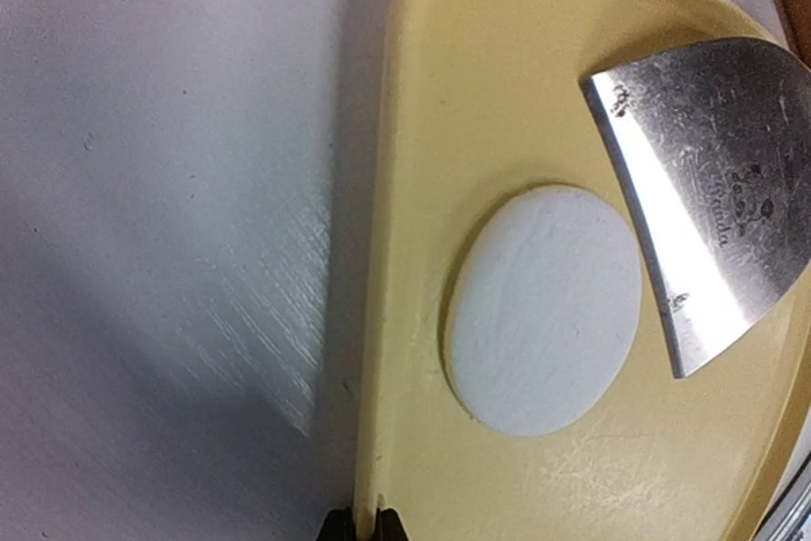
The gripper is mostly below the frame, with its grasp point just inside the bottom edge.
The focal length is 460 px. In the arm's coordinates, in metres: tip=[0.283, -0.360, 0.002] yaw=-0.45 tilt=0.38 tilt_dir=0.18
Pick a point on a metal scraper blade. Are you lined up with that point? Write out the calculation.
Metal scraper blade: at (704, 122)
Going straight down, the gripper lands at: (366, 519)
Error right in the picture ≈ 0.082 m
Error up in the picture ≈ 0.092 m
Picture right, in the arm's axes = (cos(yaw), sin(yaw)) = (cos(-0.45), sin(-0.45)) = (0.900, -0.435)
Picture up, in the arm's axes = (-sin(yaw), cos(yaw)) = (0.435, 0.900)
Move = error right × picture right + error up × picture up = 0.082 × (0.900, -0.435) + 0.092 × (0.435, 0.900) = (0.114, 0.047) m
Goal = tip + move = (0.283, -0.360) + (0.114, 0.047) = (0.397, -0.313) m
Length of the move = √(0.114² + 0.047²) = 0.123 m
Lined up (within 0.02 m)? 0.123 ≥ 0.02, so no
